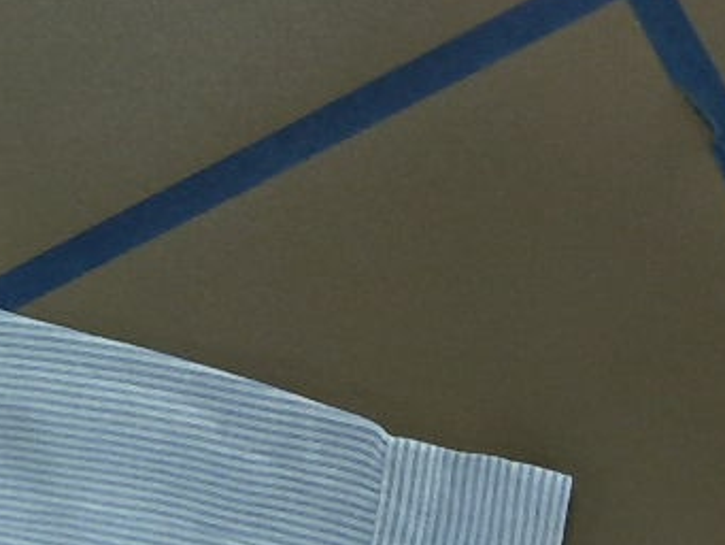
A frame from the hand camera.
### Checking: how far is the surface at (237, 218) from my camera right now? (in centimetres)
24.2 cm.

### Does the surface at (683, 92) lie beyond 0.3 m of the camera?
No.

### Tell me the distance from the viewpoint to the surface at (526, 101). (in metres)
0.242 m.

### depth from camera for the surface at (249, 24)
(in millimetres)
247 mm.

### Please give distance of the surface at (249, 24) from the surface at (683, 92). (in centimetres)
10.4 cm.

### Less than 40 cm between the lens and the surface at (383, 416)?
Yes.

